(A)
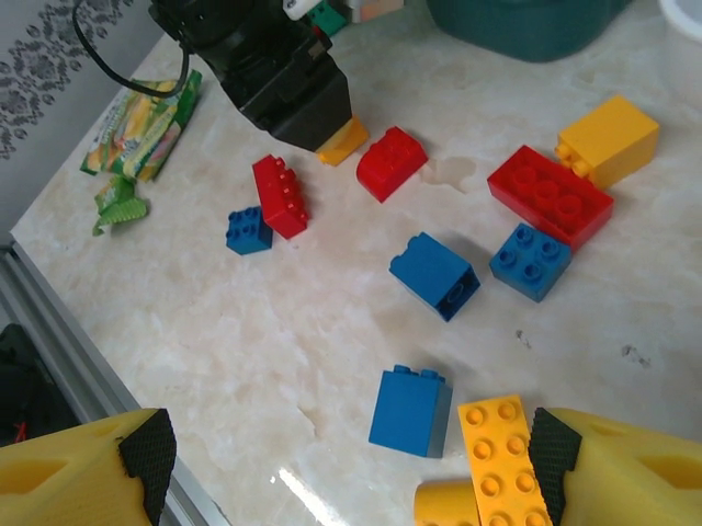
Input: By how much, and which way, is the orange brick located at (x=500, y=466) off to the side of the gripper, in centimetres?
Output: 7.1 cm right
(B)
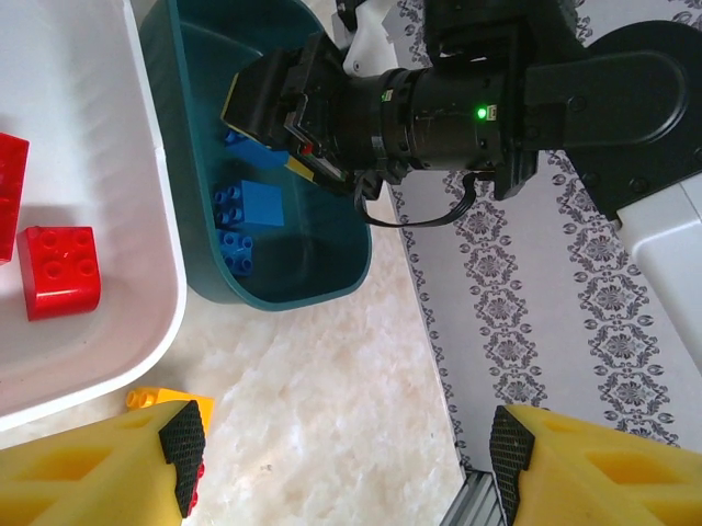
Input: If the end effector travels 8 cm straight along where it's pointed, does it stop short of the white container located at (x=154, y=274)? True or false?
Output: true
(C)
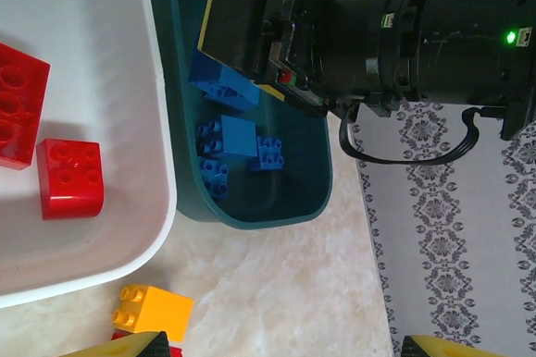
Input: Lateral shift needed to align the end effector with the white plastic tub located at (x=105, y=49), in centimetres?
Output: 12.5 cm left
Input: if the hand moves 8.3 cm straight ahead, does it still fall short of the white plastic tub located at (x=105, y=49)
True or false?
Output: true
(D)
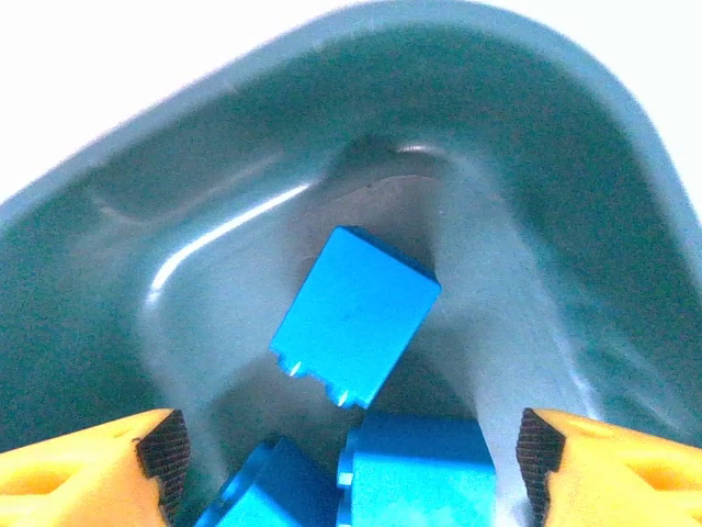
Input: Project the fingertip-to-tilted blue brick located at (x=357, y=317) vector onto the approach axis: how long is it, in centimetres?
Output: 2.9 cm
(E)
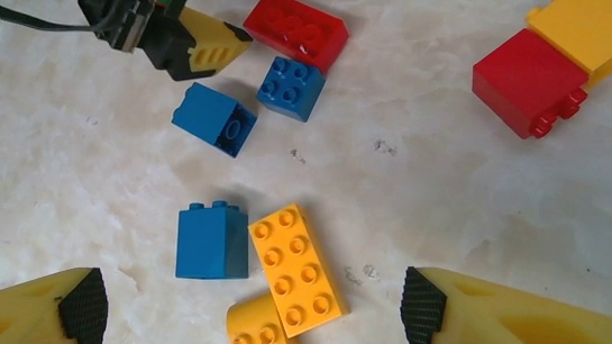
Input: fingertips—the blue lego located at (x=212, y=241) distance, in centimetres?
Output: 16.0 cm
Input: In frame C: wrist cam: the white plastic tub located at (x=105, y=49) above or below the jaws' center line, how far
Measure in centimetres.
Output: 6.8 cm up
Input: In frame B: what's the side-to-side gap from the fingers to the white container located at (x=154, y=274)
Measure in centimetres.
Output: 10.7 cm left
